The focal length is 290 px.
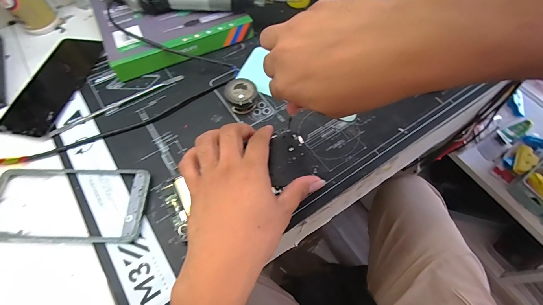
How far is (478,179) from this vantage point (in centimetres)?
84.5

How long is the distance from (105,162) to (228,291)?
21.2cm

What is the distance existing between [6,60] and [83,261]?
1.030 ft

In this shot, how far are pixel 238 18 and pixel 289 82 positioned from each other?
0.774 feet

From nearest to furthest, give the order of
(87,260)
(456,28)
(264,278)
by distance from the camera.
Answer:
1. (456,28)
2. (87,260)
3. (264,278)

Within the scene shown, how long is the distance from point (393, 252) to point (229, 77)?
16.22 inches

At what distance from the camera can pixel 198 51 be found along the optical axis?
0.392m

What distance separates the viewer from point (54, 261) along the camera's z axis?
0.280 m

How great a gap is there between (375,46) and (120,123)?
303mm

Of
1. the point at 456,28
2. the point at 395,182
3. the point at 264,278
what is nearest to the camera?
the point at 456,28

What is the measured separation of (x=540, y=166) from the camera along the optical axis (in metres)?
0.800

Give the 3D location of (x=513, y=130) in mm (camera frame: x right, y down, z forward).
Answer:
(757, -68, 916)

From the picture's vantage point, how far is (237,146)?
277 mm

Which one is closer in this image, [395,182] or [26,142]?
[26,142]

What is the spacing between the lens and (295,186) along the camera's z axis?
0.288 metres

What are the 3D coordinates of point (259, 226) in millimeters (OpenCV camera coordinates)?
(-10, 60, 237)

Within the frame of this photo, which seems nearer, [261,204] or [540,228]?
[261,204]

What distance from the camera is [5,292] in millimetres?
264

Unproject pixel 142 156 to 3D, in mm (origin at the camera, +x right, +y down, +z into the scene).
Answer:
(-147, 5, 334)

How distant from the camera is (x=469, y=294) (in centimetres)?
43.5

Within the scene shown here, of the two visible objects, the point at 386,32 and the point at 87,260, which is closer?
the point at 386,32

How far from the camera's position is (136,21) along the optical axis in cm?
39.3

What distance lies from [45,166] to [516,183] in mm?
1020
